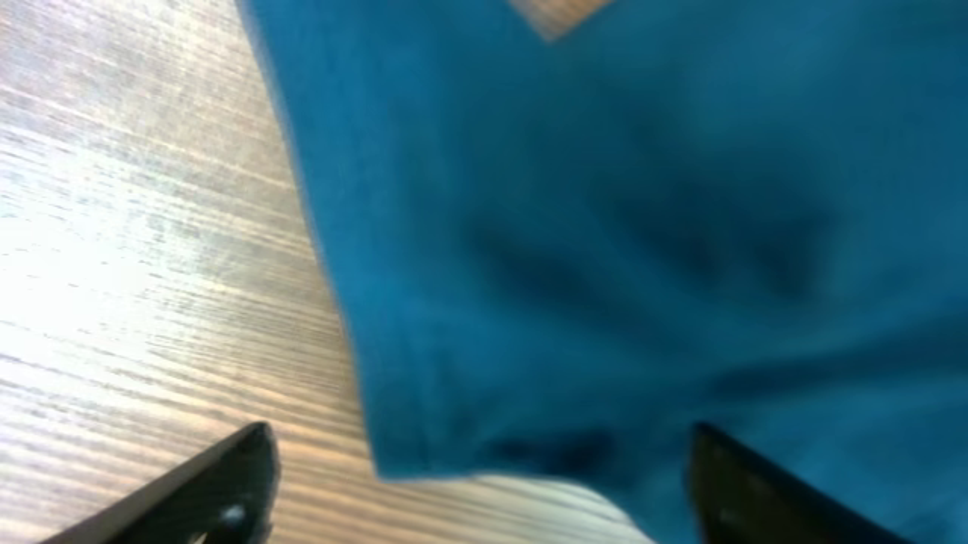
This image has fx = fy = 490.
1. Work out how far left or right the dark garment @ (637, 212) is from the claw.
Right by 2.0 inches
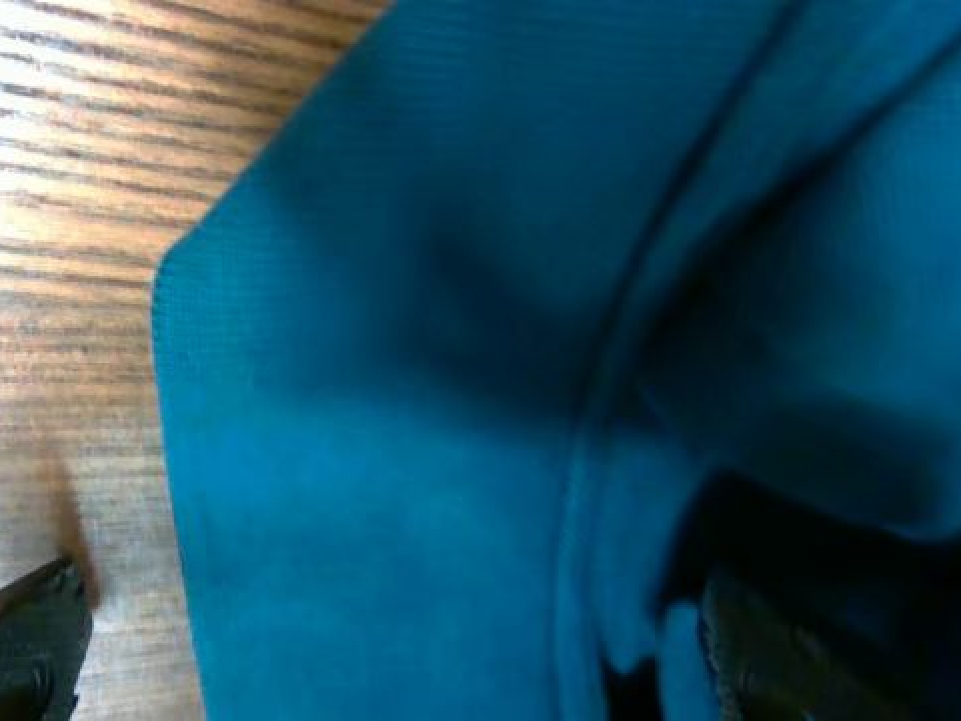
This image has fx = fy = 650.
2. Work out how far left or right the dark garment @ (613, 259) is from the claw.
Right by 1.3 inches
